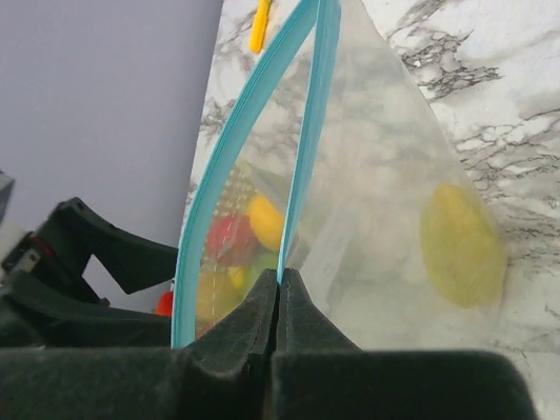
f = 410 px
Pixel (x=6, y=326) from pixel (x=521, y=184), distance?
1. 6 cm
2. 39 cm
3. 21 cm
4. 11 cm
2
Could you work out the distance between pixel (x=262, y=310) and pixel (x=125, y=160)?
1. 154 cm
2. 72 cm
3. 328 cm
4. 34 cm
2
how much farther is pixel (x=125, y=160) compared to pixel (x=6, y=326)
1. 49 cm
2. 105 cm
1
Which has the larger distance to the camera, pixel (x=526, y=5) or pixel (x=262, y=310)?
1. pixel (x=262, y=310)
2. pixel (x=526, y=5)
2
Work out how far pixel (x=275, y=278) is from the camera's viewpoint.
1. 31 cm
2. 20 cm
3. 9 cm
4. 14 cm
4
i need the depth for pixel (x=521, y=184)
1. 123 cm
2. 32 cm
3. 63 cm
2
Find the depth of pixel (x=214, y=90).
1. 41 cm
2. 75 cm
2
